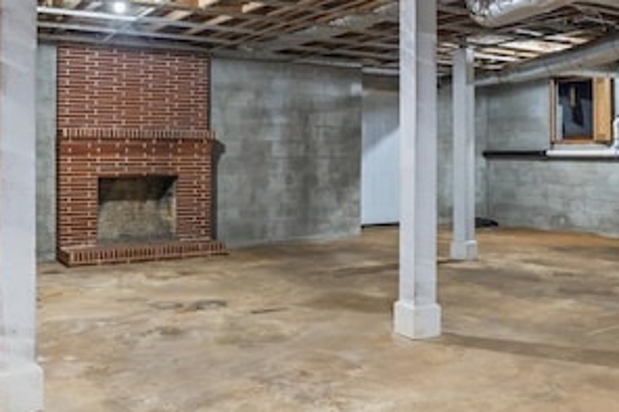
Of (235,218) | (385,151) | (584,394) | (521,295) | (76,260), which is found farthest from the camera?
(385,151)

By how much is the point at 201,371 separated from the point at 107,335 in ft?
3.32

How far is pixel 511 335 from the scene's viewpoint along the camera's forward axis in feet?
15.0

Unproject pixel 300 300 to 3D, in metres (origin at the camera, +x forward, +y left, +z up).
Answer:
(5.59, 0.08, -0.78)

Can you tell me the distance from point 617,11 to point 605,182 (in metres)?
4.49

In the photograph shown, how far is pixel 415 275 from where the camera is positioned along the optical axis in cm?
444

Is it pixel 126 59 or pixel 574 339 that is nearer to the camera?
pixel 574 339

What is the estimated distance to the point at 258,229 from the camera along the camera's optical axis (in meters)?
8.92

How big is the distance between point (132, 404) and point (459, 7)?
4.46 metres

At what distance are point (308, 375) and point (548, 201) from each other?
8118 mm

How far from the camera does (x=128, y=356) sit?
4.03 meters

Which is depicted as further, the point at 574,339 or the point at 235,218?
the point at 235,218

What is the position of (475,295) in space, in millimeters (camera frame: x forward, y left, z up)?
(5823, -1449, -772)

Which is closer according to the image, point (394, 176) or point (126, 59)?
point (126, 59)

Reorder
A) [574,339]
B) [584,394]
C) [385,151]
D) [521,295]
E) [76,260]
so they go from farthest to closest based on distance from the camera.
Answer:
[385,151] → [76,260] → [521,295] → [574,339] → [584,394]

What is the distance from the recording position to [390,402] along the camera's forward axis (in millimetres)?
3339

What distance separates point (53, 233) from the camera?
24.5 feet

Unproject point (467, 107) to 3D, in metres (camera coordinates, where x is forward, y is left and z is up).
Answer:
(7.81, -1.89, 1.19)

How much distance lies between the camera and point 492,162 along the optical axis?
11672 millimetres

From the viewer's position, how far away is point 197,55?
8138 mm

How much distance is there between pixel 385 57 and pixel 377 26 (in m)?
2.42

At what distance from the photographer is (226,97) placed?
855 centimetres

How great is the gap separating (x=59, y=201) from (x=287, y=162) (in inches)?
122
